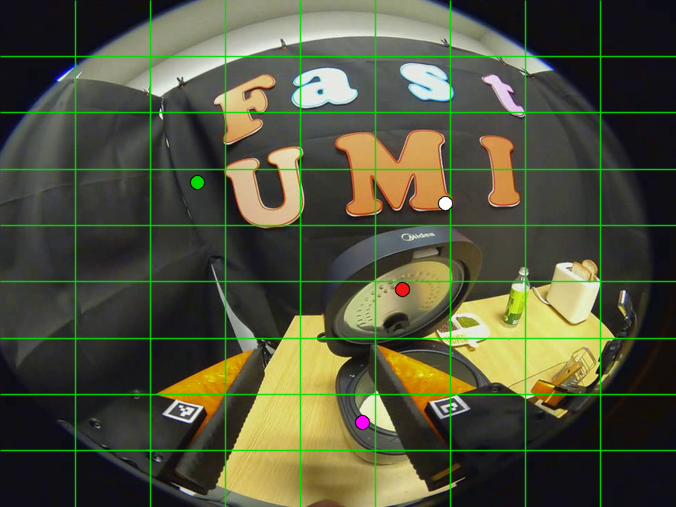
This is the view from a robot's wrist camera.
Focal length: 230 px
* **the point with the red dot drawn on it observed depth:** 0.294 m
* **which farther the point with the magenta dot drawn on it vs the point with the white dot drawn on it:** the point with the white dot drawn on it
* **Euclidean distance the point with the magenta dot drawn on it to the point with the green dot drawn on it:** 1.050 m
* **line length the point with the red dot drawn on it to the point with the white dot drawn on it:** 0.558 m
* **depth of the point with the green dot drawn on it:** 0.787 m
